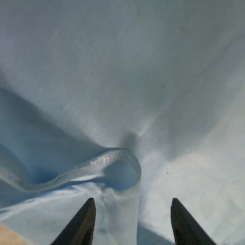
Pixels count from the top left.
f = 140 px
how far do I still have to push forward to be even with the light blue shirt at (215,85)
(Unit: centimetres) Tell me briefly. Still 4.1 centimetres.
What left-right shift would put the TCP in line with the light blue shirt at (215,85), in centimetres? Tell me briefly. It comes to 6.3 centimetres to the right.
